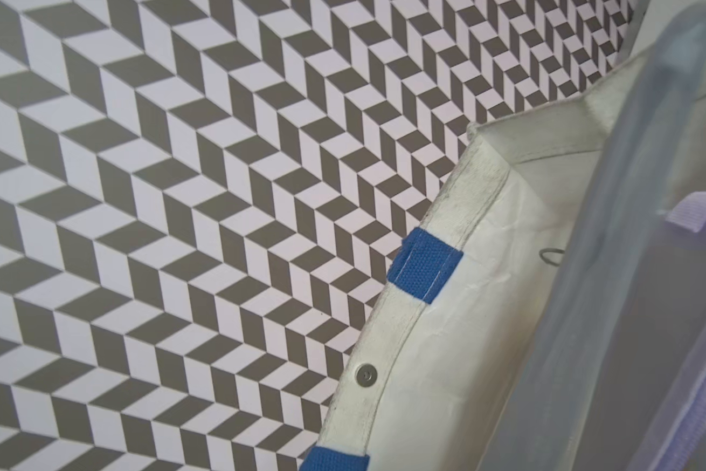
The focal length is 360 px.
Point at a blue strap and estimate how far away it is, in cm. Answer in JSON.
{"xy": [428, 259], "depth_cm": 22.7}
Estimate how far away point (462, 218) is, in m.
0.214
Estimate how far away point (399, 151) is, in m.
0.383
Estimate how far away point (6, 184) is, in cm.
23.8
